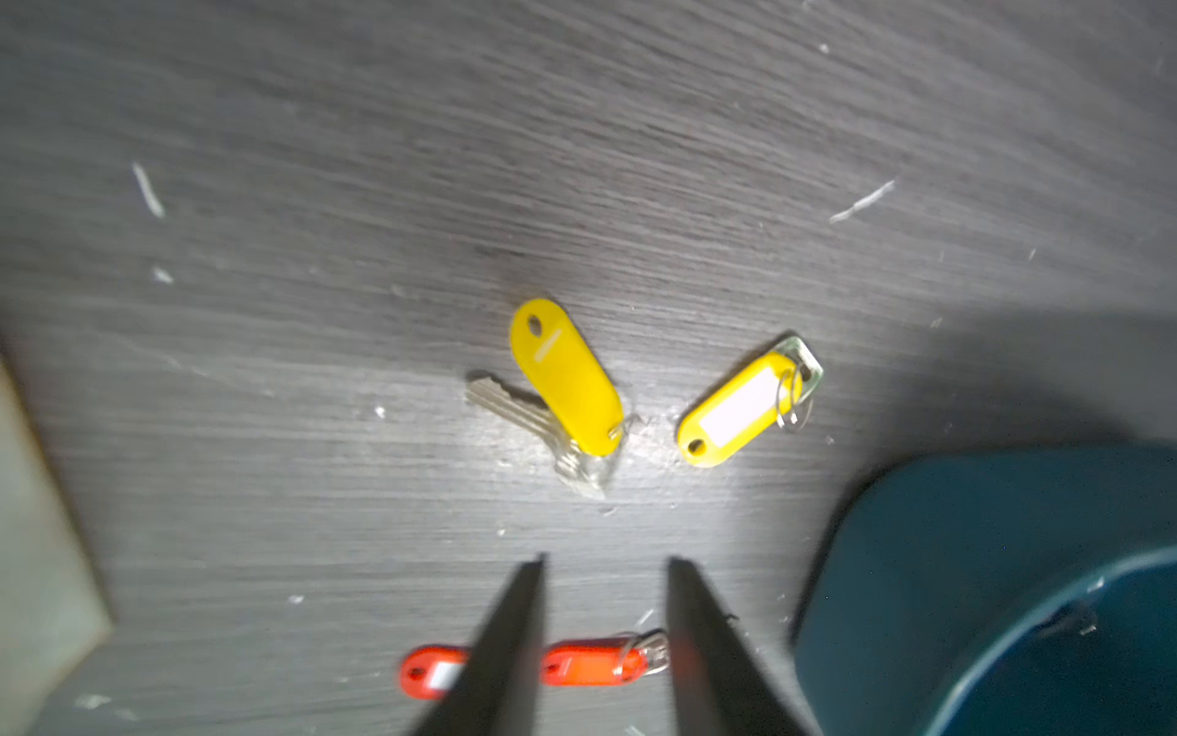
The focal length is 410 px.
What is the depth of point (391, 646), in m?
0.152
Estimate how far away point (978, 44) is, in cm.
12.0
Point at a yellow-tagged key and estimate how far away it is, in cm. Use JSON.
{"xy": [553, 356], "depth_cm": 12.1}
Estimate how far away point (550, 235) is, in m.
0.112
